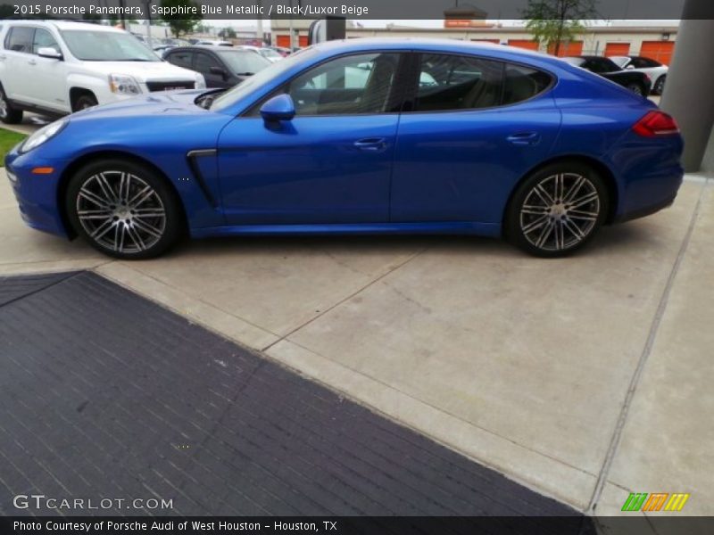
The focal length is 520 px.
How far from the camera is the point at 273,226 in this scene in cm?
362

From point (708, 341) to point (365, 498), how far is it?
218 cm

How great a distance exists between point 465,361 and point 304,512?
117 cm

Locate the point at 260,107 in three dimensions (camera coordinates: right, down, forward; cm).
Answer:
(-64, -106, 341)

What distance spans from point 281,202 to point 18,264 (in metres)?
1.91

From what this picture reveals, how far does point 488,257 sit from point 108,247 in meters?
2.74

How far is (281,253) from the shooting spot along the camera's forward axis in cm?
383

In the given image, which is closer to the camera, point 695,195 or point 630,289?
point 630,289

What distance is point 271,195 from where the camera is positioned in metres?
3.50

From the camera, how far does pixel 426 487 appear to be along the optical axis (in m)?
1.96

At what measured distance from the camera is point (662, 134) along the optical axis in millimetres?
3621

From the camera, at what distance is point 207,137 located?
3.36 m

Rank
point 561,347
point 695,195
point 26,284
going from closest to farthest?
1. point 561,347
2. point 26,284
3. point 695,195

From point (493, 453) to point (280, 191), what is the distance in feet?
7.11

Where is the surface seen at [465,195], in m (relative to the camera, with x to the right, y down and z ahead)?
(0.76, -0.50, 3.61)

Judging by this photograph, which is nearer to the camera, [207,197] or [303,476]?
[303,476]

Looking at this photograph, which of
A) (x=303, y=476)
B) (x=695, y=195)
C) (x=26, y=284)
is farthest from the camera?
(x=695, y=195)

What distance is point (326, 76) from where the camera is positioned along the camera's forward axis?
3.51 metres

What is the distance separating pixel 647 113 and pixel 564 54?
3294cm

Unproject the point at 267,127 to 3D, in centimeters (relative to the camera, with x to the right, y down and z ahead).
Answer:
(-59, -92, 338)

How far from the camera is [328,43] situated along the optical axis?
3826mm

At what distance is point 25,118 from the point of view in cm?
977
